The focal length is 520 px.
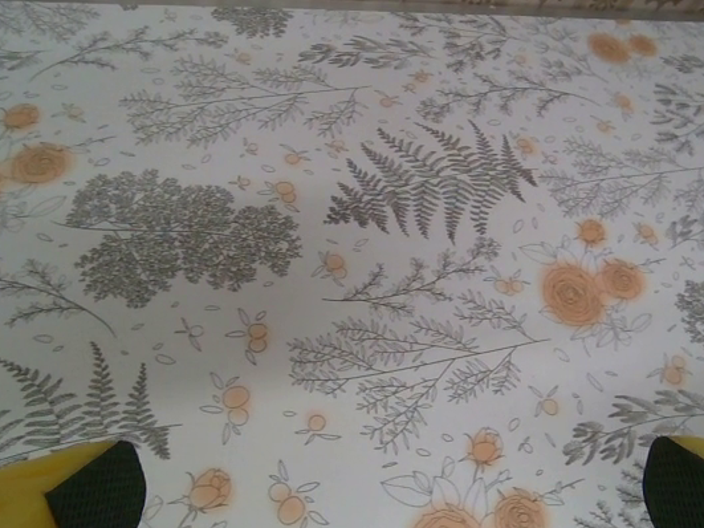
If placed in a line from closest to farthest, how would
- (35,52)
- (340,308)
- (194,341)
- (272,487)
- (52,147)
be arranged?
(272,487)
(194,341)
(340,308)
(52,147)
(35,52)

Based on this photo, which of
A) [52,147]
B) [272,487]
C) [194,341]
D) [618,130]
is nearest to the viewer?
[272,487]

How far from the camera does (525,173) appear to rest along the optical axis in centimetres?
36.8

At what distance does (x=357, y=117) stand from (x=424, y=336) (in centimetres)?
16.7

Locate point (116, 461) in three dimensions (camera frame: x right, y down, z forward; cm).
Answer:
(-4.0, 3.4, 8.9)

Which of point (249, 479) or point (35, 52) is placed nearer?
point (249, 479)

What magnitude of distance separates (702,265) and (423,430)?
243 mm

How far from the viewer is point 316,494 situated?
0.815ft

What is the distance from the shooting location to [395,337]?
0.293 meters

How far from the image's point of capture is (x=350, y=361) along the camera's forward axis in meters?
0.282

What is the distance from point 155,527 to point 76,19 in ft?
1.108

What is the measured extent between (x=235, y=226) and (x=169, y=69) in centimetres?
13.5

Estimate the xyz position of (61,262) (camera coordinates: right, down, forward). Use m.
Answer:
(-0.156, -0.001, 0.286)

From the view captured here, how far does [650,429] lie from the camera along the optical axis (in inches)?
11.33

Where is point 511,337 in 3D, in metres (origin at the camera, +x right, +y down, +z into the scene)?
(0.095, 0.044, 0.303)

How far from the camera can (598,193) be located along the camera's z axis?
369 millimetres

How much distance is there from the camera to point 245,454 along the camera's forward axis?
0.829 ft

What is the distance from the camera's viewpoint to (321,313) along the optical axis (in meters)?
0.293

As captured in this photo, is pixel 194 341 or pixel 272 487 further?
pixel 194 341

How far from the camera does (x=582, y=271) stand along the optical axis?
0.334 metres

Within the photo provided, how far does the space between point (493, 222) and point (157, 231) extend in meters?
0.211

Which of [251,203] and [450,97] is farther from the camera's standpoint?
[450,97]

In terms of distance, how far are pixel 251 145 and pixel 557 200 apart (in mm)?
215
